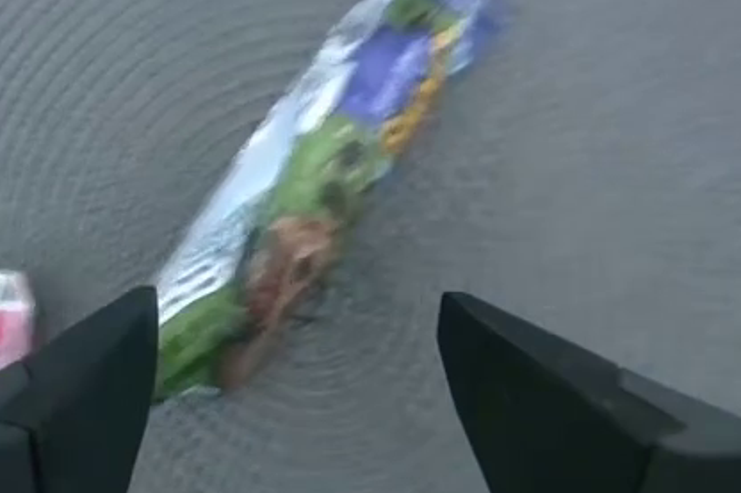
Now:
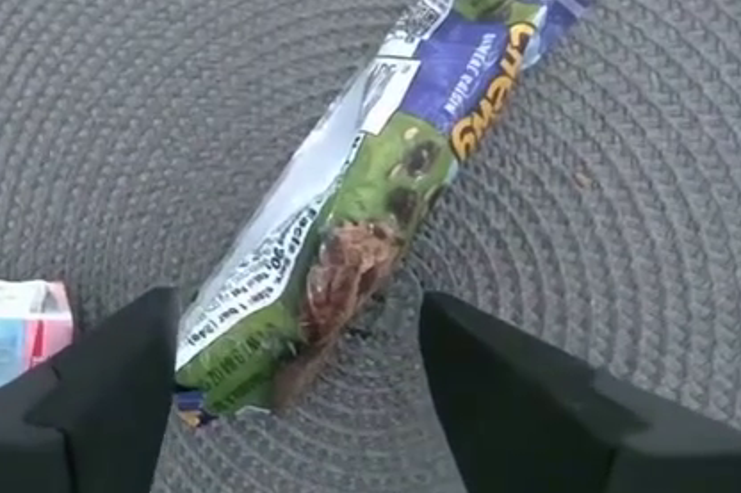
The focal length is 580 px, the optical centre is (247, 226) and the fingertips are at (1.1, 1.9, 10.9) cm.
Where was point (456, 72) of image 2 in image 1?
[384, 76]
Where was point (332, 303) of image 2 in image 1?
[269, 289]
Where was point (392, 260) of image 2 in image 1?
[328, 250]
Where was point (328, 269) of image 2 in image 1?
[266, 259]
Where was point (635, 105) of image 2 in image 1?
[558, 107]
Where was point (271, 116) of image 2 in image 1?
[217, 117]
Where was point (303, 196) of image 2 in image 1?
[245, 192]
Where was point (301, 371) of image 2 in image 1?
[246, 353]
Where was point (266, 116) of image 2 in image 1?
[212, 117]
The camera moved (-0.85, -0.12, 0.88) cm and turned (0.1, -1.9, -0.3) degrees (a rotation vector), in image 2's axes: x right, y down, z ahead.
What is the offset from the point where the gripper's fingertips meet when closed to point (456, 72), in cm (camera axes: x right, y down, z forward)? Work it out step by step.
Same point in image 1: (384, 76)
Lens distortion: small
Without the rotation = (384, 76) rotated by (-0.1, 1.9, 0.3) degrees = (405, 77)
Shift in x = 405 - 456 = -51 px
Pixels from centre = 405 - 247 = 158 px
Depth = (focal length · move right - pixels from centre · move ahead) / shift = (580 · (-0.85) - 158 · 0.88) / (-51) = (-493 - 139.04) / (-51) = -632.04 / (-51) = 12.4 cm
Right of the camera = (x - centre x) · depth / focal length = (456 - 247) · 12.4 / 580 = 4.5 cm
Down from the camera = (y - centre y) · depth / focal length = (72 - 226) · 12.4 / 580 = -3.3 cm
Offset = (right, down, depth) - fingertips = (4.5, -3.3, 12.4) - (1.1, 1.9, 10.9) = (3.4, -5.2, 1.5) cm
Between the fingers? no
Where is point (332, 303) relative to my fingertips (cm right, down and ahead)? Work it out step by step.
Same point in image 1: (269, 289)
Lens distortion: small
Without the rotation = (269, 289) rotated by (-0.1, 1.9, 0.3) degrees = (288, 290)
Shift in x = 288 - 332 = -44 px
Pixels from centre = 288 - 247 = 41 px
Depth = (focal length · move right - pixels from centre · move ahead) / shift = (580 · (-0.85) - 41 · 0.88) / (-44) = (-493 - 36.08) / (-44) = -529.08 / (-44) = 12.0 cm
Right of the camera = (x - centre x) · depth / focal length = (332 - 247) · 12.0 / 580 = 1.8 cm
Down from the camera = (y - centre y) · depth / focal length = (303 - 226) · 12.0 / 580 = 1.6 cm
Offset = (right, down, depth) - fingertips = (1.8, 1.6, 12.0) - (1.1, 1.9, 10.9) = (0.7, -0.3, 1.1) cm
Between the fingers? maybe
